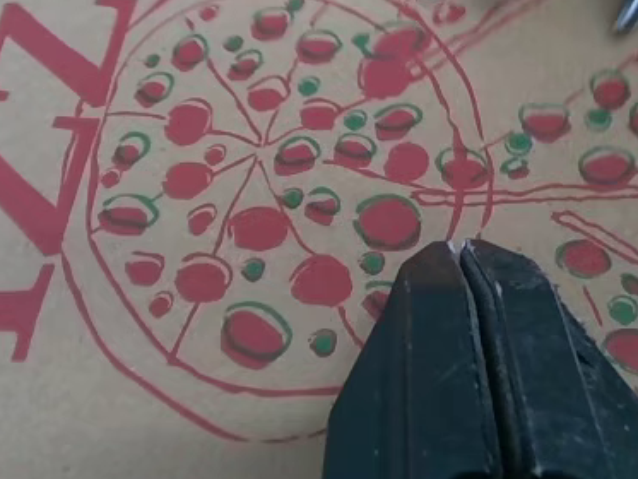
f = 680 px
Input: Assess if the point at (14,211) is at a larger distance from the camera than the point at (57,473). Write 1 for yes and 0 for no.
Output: 1
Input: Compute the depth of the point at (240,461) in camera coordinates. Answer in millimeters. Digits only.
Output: 97
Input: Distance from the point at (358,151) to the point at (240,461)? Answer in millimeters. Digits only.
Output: 55
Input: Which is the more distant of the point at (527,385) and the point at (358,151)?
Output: point at (358,151)
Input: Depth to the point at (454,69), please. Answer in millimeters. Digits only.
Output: 122
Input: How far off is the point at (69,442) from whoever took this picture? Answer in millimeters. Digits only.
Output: 106
